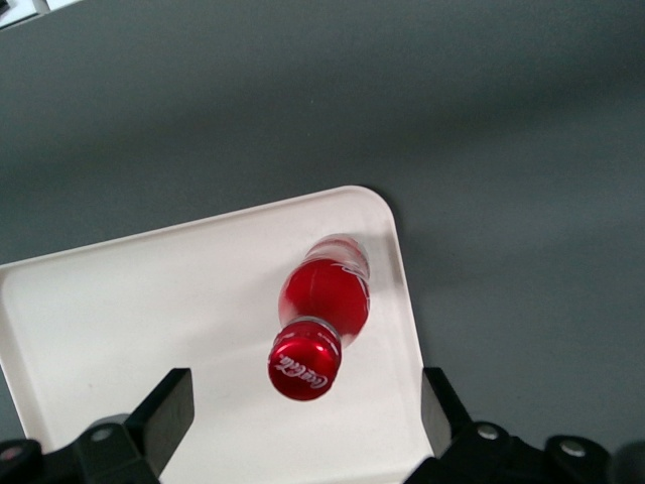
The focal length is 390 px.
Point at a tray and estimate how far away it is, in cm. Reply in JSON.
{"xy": [99, 318], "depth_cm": 34.6}
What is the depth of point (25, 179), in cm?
33.2
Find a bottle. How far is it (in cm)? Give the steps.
Position in the image: (324, 303)
Edges: (279, 295), (355, 336)
Apparent span = √((355 − 279)² + (336 − 295)²) = 86 px
Real span ≈ 4.8 cm
Depth = focal length × real span / apparent span = 390 × 4.8 / 86 = 21.8 cm
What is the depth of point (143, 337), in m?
0.345
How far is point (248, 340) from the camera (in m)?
0.338
